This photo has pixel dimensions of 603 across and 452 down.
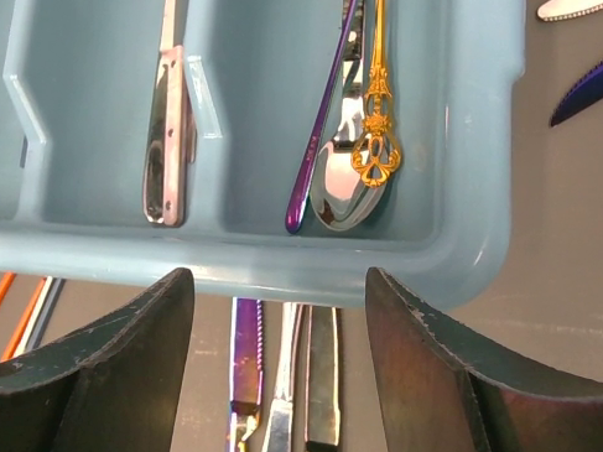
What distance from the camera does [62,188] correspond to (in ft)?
0.949

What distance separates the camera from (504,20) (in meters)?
0.166

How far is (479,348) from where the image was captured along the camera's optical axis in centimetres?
8.8

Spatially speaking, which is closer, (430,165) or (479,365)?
(479,365)

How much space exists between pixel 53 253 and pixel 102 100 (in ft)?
0.430

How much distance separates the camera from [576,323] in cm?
22.9

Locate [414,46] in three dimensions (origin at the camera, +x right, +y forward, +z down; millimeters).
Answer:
(60, 257, -96)

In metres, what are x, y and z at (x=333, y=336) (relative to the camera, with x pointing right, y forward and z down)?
(0.017, 0.264, 0.059)

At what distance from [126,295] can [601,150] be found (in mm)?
283

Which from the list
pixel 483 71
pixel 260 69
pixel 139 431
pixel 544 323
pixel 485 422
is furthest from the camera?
pixel 260 69

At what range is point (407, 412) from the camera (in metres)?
0.100

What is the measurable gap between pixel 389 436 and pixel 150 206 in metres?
0.228

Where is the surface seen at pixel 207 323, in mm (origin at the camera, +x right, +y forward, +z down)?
(-57, 292, 59)

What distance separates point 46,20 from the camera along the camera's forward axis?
0.277 metres

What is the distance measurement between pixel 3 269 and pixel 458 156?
0.217 m

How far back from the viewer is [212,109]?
0.780 feet

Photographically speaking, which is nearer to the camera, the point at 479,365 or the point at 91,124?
the point at 479,365

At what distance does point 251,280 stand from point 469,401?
127mm

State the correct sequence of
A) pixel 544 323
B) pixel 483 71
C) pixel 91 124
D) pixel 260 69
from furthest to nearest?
pixel 91 124 → pixel 260 69 → pixel 544 323 → pixel 483 71

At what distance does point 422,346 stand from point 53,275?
192 mm

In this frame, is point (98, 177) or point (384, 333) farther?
point (98, 177)

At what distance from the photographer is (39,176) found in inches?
11.10

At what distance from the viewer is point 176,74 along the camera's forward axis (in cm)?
30.6
